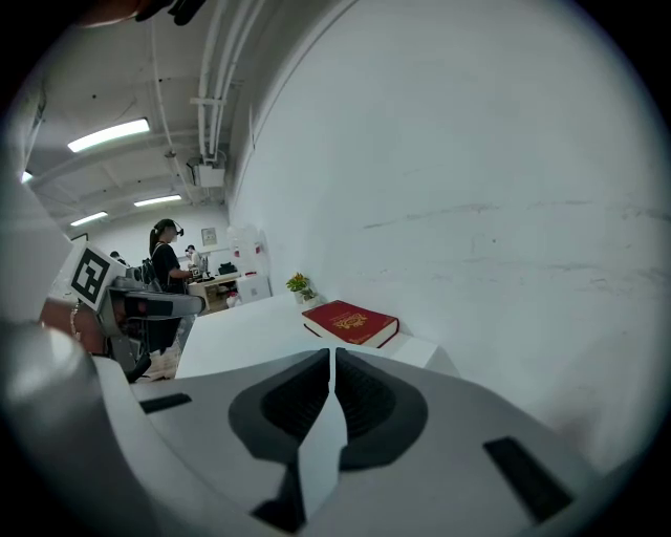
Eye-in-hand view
* **pixel (327,305)/pixel (360,129) farther from lens:** Pixel (327,305)
* **depth diff pixel (258,175) - pixel (431,235):** 35.7 in
* **camera range to pixel (350,306):** 21.8 in
* **pixel (428,185)-pixel (290,284) closer to camera:** Pixel (428,185)
* **direct distance pixel (327,305)–pixel (431,235):** 16.3 in
* **d(pixel (428,185), pixel (350,306)):** 17.3 in
